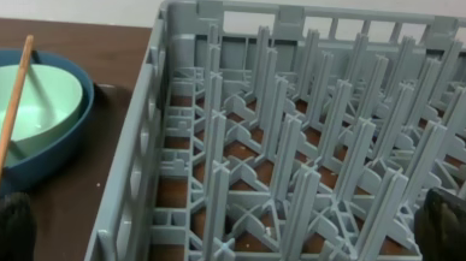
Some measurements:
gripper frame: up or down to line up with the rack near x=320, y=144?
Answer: down
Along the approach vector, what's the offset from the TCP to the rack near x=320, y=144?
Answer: about 23.3cm
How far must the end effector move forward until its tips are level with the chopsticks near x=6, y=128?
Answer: about 17.3cm
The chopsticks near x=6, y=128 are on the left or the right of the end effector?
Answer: left
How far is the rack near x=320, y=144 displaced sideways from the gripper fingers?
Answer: right 9.2cm
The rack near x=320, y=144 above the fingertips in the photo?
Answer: yes
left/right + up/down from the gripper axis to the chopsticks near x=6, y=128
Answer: left 15.7cm and down 7.8cm
